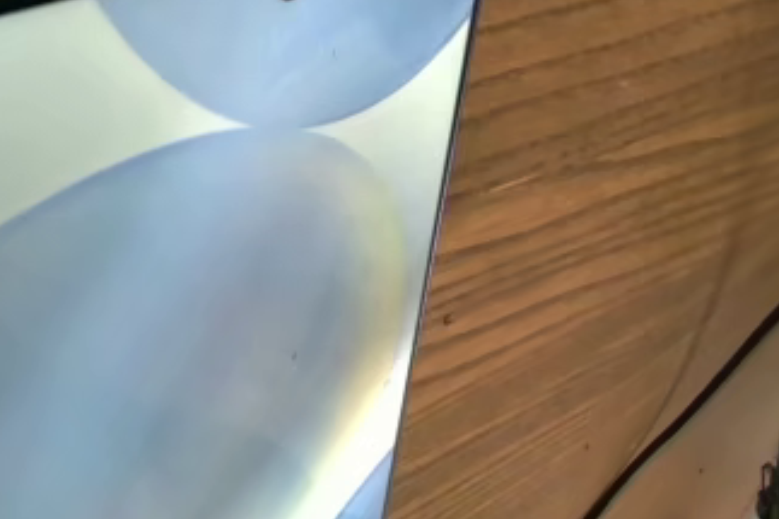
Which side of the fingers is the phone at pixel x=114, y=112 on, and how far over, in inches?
1.0 inches to the left
